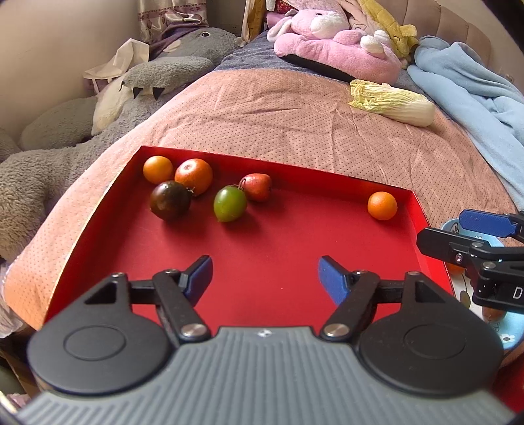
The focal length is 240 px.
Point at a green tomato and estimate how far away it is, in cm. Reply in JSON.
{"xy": [230, 204], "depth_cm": 21.8}
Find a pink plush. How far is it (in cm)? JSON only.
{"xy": [319, 36], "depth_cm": 55.0}
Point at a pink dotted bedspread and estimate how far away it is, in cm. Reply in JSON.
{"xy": [288, 117], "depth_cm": 39.1}
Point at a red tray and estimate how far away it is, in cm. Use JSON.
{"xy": [266, 254], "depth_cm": 21.6}
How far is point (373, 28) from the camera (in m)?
0.890
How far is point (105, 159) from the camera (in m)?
0.289
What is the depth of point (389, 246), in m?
0.241
